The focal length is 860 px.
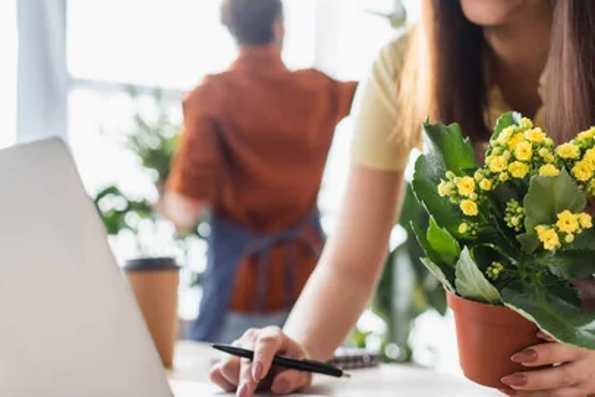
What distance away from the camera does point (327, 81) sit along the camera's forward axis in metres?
2.59

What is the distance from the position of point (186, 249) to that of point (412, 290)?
86cm

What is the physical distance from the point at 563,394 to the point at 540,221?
0.22m

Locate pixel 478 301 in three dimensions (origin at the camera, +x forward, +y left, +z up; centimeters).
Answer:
(76, -16, -9)

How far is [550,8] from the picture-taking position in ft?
3.91

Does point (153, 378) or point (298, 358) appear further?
point (298, 358)

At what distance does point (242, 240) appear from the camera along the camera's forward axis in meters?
2.49

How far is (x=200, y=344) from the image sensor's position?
1.60 m

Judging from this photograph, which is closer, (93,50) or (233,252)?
(233,252)

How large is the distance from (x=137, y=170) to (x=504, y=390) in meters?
2.61

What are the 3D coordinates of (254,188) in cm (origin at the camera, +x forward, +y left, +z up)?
(250, 12, 3)

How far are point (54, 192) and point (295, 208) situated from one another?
201 centimetres

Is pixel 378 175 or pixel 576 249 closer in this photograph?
pixel 576 249

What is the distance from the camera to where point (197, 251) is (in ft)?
10.9

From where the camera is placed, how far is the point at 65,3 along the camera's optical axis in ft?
9.79

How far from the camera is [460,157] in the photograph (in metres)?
0.76

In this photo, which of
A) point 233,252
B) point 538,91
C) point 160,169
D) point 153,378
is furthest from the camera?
point 160,169

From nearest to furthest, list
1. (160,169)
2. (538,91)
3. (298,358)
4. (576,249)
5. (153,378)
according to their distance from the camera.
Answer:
(153,378)
(576,249)
(298,358)
(538,91)
(160,169)

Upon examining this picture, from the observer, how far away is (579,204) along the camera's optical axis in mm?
688

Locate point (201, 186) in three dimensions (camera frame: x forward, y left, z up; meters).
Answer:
(2.45, 0.27, 0.03)

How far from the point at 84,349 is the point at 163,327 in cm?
71

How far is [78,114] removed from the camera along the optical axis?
324 centimetres

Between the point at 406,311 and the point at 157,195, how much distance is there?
3.31ft
